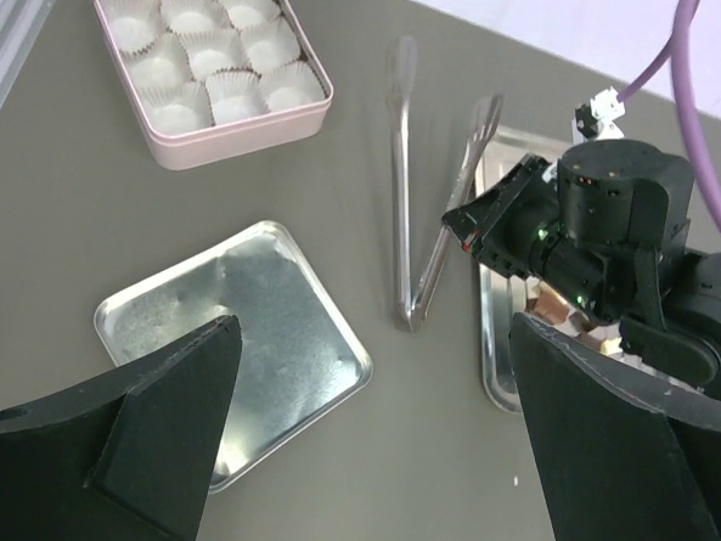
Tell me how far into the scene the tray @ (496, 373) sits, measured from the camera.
Looks like 19.4 inches.
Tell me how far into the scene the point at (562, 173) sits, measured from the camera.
Looks like 11.2 inches.
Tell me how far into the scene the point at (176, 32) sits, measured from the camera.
Looks like 18.8 inches.
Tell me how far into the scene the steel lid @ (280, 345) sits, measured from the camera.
Looks like 17.3 inches.
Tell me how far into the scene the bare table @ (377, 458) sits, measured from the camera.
Looks like 17.1 inches.
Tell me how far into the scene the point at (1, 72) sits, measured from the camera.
Looks like 17.8 inches.
